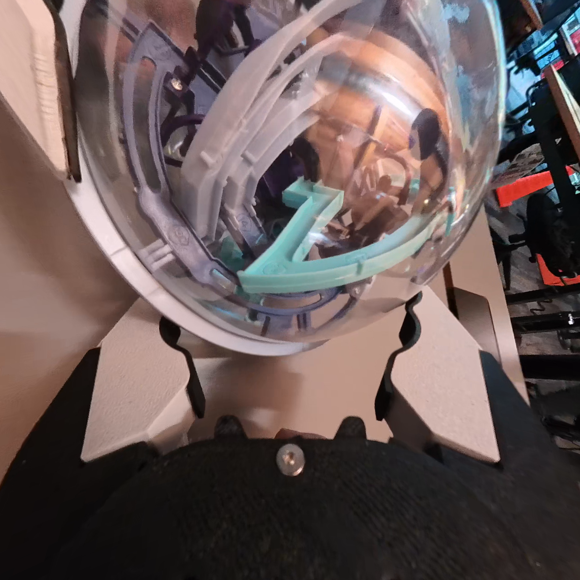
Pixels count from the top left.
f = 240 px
[INFO] the surface at (173, 290) to the surface at (97, 272) straight line: 9 cm
[INFO] the surface at (182, 57) distance from lens: 5 cm
[INFO] the surface at (206, 159) or the surface at (559, 295) in front: the surface at (206, 159)
[INFO] the surface at (97, 272) depth estimate: 14 cm
[INFO] the surface at (173, 290) distance from lens: 8 cm
[INFO] the surface at (206, 159) → the surface at (15, 278) length: 12 cm
[INFO] less depth (the surface at (42, 115) vs the surface at (15, 278)): the surface at (42, 115)
[INFO] range the surface at (42, 115) to the surface at (559, 295): 200 cm
